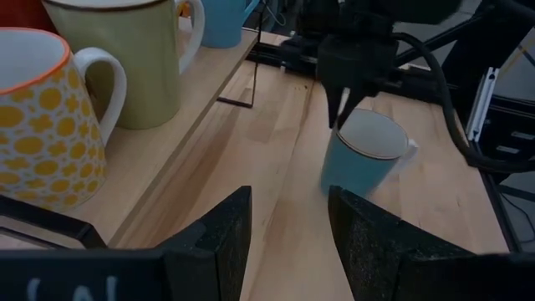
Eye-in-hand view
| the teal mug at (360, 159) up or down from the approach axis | Down |
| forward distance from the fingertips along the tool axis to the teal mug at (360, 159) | 20.8 cm |
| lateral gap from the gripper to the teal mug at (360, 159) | Right by 9.9 cm |
